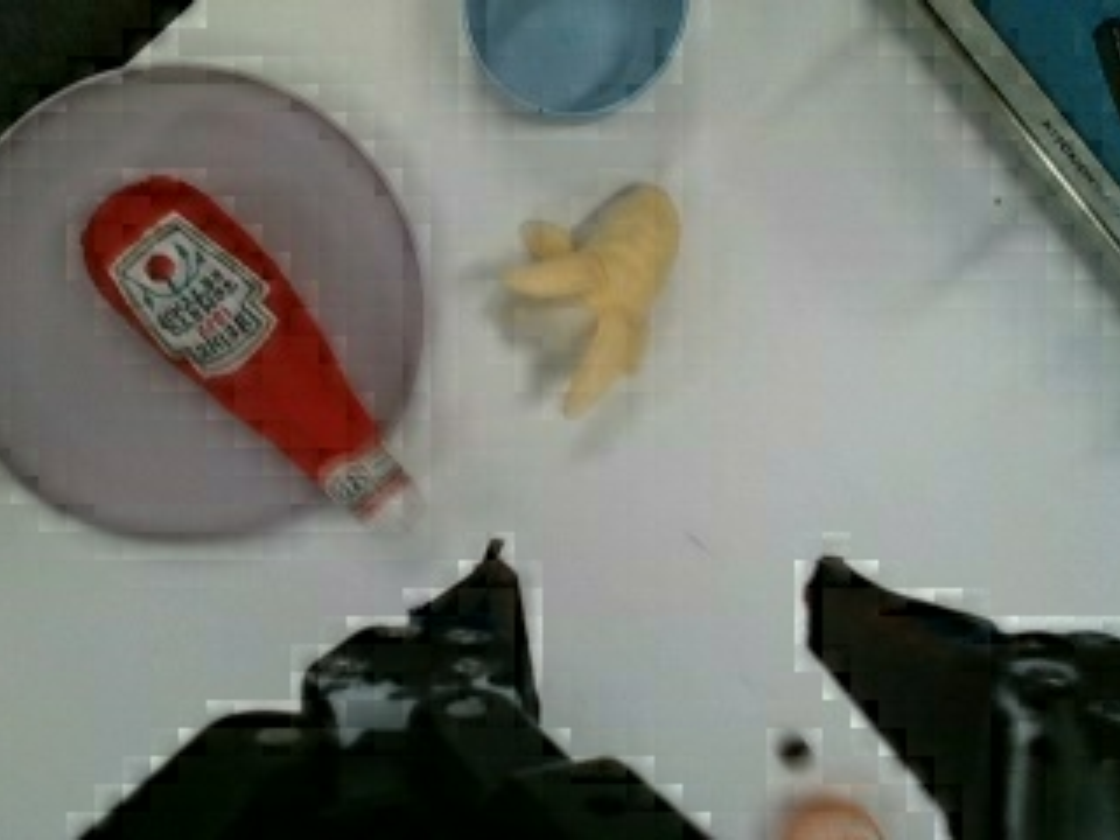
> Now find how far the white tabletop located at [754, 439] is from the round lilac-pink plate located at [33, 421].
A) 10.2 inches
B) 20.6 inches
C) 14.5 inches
C)
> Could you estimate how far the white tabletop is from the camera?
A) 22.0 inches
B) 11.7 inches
A)
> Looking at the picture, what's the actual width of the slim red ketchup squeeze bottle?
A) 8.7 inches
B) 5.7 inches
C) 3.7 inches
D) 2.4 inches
D)
